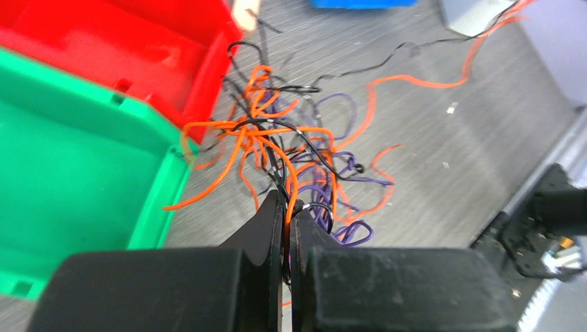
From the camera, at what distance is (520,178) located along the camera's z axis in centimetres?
44.5

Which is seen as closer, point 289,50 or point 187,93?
point 187,93

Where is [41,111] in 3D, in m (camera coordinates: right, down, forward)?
(-0.189, -0.042, 0.222)

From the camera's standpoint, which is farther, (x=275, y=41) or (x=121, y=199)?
(x=275, y=41)

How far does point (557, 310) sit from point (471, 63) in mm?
371

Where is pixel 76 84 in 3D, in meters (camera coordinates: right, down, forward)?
(-0.131, -0.050, 0.179)

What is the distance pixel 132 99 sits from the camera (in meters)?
0.189

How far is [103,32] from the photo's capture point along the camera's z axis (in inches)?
10.46

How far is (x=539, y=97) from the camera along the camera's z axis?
514mm

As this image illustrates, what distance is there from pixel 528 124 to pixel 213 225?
0.519 m

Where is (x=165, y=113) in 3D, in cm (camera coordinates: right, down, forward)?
(-8.9, -3.7, 20.7)

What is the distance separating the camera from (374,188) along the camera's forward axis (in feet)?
1.116

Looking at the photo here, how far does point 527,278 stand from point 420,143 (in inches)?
9.19

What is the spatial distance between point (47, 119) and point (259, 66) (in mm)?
192

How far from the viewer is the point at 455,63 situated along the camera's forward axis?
0.448 metres

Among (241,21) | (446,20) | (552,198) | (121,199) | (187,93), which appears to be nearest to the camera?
(121,199)

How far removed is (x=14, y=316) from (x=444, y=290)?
281mm

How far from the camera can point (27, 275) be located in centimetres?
15.6

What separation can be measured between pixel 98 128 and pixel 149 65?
8.1 cm

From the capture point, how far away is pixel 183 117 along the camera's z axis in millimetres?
223

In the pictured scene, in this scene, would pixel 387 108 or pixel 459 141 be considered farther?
pixel 459 141

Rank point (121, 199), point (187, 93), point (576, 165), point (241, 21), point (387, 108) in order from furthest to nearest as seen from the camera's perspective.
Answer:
point (576, 165), point (387, 108), point (241, 21), point (187, 93), point (121, 199)

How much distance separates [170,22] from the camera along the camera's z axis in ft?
0.914
